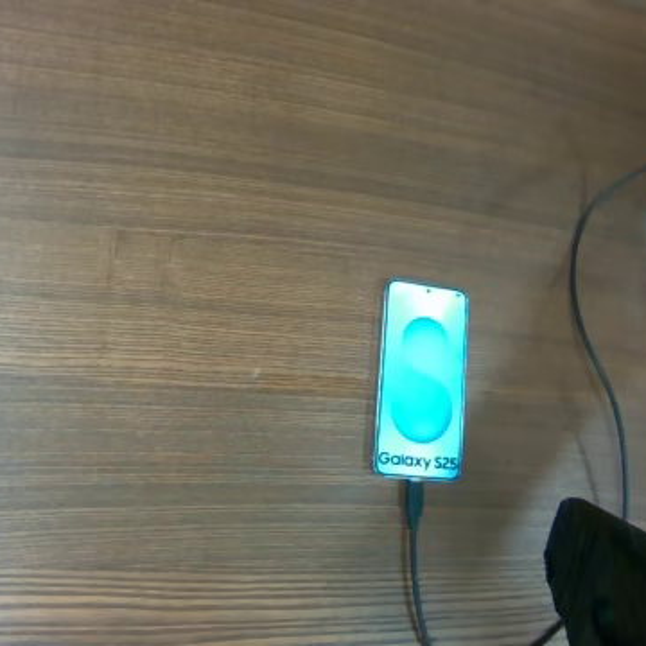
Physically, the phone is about 14.4 cm in length.
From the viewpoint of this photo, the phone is 42.8 cm away.
